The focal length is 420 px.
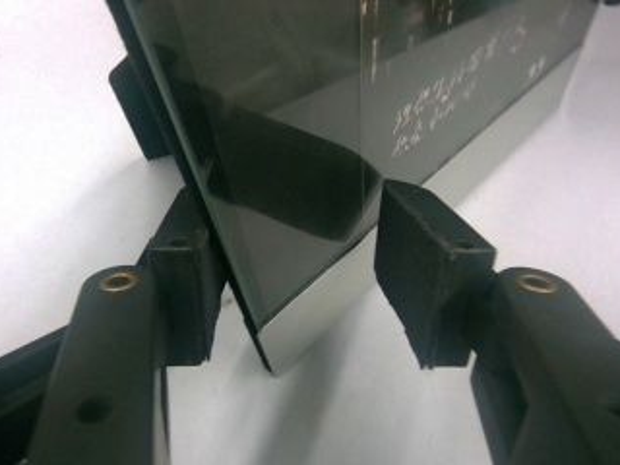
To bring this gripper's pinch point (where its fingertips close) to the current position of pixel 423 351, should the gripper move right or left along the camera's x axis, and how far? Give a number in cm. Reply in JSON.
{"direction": "right", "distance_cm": 2.7}

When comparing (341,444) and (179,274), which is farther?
(341,444)

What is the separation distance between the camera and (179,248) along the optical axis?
7.3 cm

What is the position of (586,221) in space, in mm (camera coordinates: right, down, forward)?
(97, -4, 157)

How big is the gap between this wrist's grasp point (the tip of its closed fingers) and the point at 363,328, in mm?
46

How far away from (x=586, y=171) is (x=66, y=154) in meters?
0.20

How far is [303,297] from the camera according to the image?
102 millimetres

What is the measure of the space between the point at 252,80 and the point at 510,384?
6.5 centimetres

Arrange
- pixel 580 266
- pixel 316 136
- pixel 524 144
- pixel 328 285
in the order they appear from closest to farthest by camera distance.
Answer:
pixel 316 136 < pixel 328 285 < pixel 580 266 < pixel 524 144

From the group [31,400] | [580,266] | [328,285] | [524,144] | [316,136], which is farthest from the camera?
[524,144]

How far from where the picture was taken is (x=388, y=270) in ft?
0.32

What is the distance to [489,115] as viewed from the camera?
139 millimetres

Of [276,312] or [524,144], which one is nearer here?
[276,312]

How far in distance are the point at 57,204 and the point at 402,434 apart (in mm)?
137

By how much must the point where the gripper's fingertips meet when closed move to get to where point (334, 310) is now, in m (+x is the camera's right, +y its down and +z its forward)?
(0.011, 0.028, 0.017)

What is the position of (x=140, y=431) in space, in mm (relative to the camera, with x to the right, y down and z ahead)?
(-19, 23, 46)

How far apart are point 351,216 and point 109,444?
2.81 inches

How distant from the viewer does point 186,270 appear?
0.07 m

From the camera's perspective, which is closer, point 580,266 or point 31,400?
point 31,400

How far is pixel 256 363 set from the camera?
0.12 metres

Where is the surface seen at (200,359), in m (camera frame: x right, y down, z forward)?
(-0.022, 0.025, 0.081)

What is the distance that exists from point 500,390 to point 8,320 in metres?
0.14

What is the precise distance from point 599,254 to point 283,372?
11.4cm

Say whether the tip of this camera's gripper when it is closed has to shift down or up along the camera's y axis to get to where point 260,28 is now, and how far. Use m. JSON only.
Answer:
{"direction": "up", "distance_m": 0.026}

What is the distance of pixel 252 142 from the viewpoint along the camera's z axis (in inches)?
2.81

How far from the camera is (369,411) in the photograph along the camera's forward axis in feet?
0.39

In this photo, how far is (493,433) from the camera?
2.87 inches
